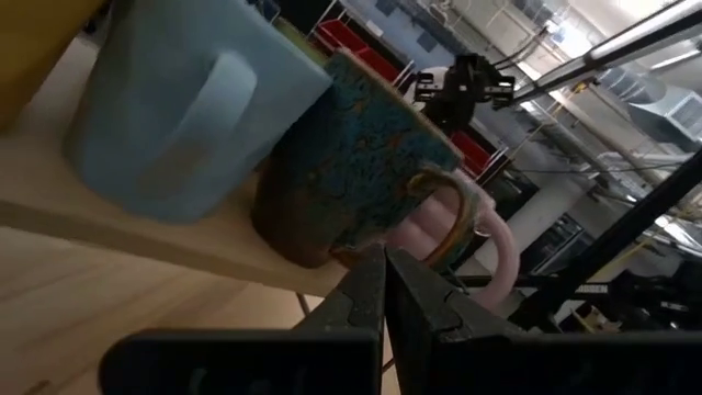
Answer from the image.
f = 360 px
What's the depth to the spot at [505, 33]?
roughly 414.9 centimetres
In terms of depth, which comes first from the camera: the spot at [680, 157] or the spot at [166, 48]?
the spot at [166, 48]
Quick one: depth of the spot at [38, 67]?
roughly 12.2 centimetres
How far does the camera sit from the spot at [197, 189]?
roughly 15.4 centimetres
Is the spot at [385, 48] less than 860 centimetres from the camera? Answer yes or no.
yes
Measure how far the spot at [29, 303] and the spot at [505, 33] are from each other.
roughly 484.4 centimetres
